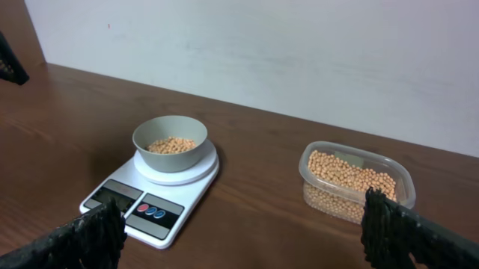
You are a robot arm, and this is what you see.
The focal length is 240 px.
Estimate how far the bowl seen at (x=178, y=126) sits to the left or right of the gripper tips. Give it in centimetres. left 10.9 centimetres
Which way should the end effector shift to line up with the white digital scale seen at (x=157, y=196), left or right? left
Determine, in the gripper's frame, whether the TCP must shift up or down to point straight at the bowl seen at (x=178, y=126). down
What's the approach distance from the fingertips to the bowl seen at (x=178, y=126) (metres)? 0.337 metres
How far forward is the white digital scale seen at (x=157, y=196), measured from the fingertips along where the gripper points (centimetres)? 21.6 centimetres
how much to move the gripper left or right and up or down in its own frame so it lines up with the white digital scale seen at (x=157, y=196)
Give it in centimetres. left 12.0 centimetres and down 16.4 centimetres
